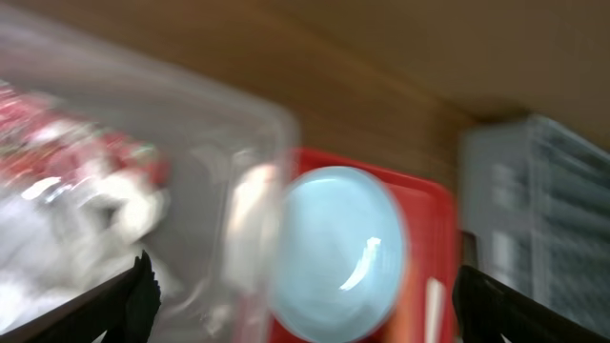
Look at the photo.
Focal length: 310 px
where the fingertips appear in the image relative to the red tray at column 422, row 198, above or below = below
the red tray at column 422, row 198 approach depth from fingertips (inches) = 11
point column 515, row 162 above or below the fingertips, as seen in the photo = above
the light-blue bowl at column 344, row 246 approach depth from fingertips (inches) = 8
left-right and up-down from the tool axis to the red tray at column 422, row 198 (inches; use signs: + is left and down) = [-6, 6]
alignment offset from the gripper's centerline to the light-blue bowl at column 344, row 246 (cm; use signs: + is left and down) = [-4, 16]
